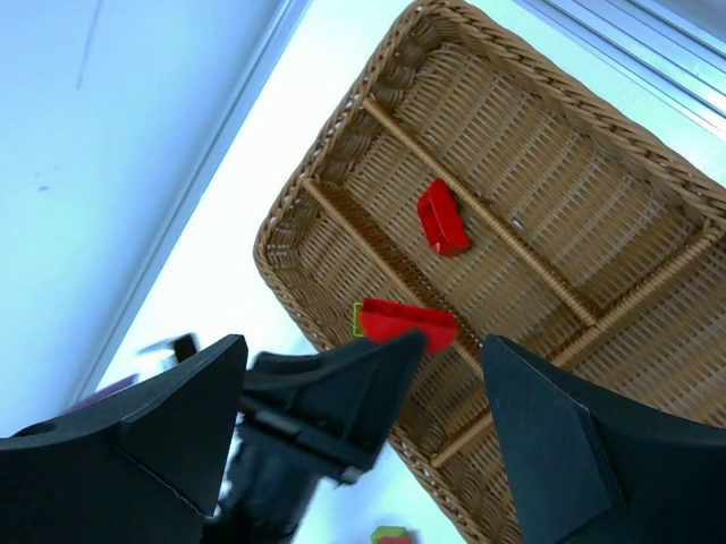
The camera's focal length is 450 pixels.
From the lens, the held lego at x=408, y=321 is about 27.7 centimeters away.
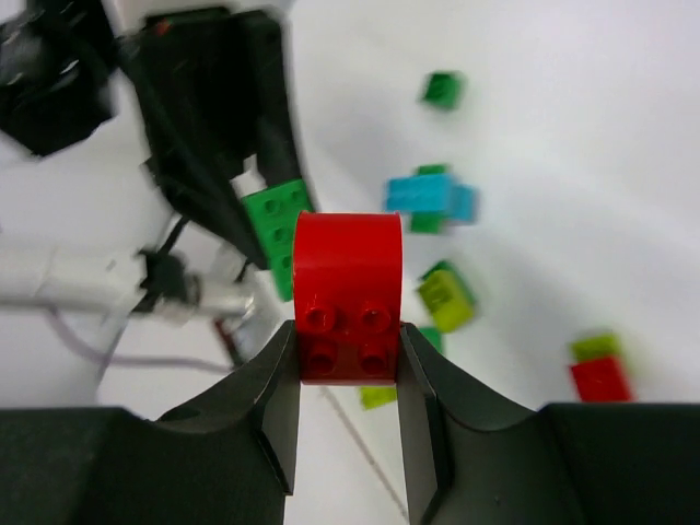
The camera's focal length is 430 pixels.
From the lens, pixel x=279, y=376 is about 9.5 centimeters away.
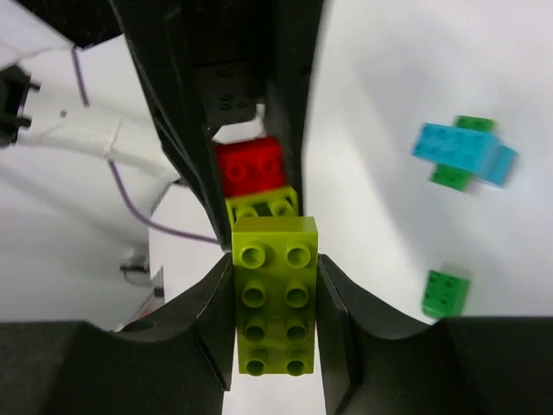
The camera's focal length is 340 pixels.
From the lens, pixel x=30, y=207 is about 102.2 centimeters away.
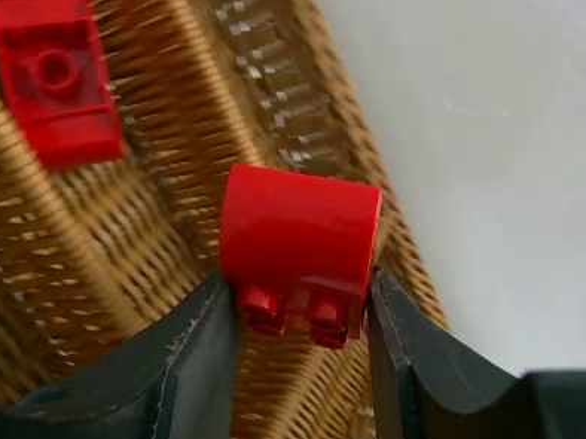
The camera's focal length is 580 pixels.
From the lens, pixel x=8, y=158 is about 15.1 centimeters away.
